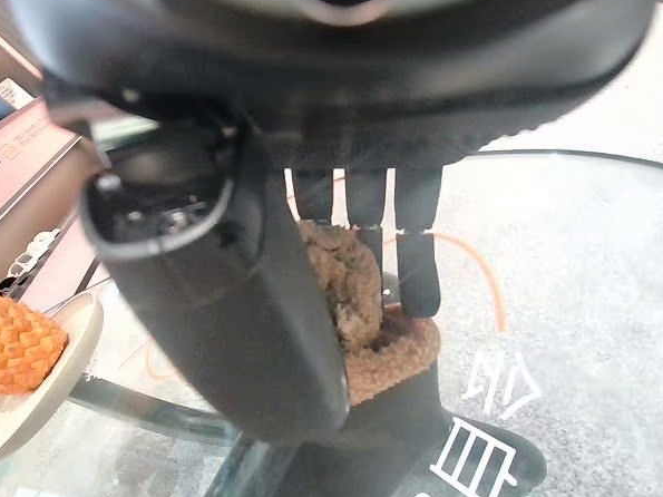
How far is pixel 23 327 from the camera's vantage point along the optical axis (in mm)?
306

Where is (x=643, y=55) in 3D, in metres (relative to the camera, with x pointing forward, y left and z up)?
(0.665, -0.619, 0.383)

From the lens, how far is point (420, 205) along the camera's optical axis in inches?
4.18

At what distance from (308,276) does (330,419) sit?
0.042m

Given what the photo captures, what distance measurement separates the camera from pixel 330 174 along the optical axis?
115 mm

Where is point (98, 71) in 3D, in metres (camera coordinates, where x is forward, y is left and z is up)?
(0.049, 0.033, 0.025)

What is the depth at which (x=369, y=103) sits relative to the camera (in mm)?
55

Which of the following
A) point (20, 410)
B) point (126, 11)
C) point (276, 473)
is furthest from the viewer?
point (20, 410)

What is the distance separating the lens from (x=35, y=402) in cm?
28.3

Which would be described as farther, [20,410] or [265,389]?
[20,410]

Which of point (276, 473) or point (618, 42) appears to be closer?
point (618, 42)

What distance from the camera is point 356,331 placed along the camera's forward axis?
0.339ft

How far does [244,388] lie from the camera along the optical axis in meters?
0.075

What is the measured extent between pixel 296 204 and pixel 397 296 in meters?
0.049

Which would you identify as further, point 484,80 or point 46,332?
point 46,332

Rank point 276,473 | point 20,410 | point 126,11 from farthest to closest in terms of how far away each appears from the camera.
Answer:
point 20,410 → point 276,473 → point 126,11

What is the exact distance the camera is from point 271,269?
6.4cm

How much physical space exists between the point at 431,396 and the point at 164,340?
13.4cm

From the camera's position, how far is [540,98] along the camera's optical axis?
54 mm

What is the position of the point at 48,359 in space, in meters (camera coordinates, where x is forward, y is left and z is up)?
(0.314, 0.267, -0.105)

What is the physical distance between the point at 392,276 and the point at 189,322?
83mm

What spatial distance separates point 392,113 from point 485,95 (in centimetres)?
1.4
